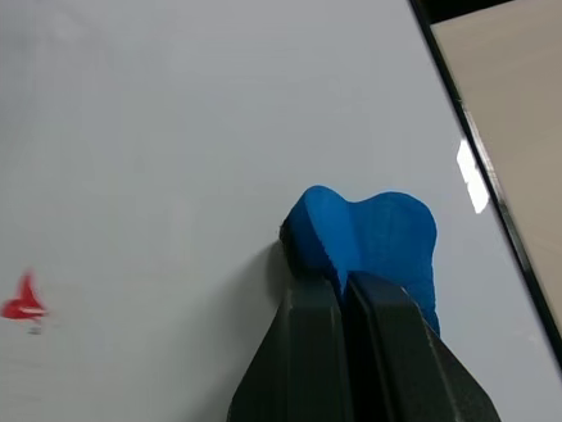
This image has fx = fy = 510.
1. Based on this photo, what's the distance between the spot at pixel [68, 60] and the spot at pixel [370, 332], in cm? No need to be exact.
11
2. Which is the closer of the two, the spot at pixel [119, 308] or the spot at pixel [391, 39]?
spot at pixel [119, 308]
3. Kindly provide the distance between the spot at pixel [119, 308] and the spot at pixel [391, 39]. Measure in cm. No need to be exact.
11
4. Please identify which of the spot at pixel [370, 332] and the spot at pixel [502, 313] is nearest the camera.
spot at pixel [370, 332]
